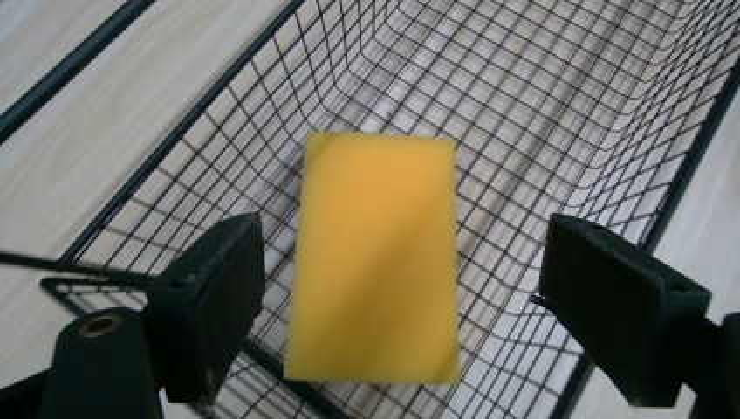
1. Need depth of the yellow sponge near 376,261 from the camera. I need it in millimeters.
Somewhere near 159 millimeters.
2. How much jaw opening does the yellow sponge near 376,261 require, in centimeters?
That'd be about 6.9 centimeters.
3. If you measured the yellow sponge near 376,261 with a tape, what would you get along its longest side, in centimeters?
10.5 centimeters, roughly.
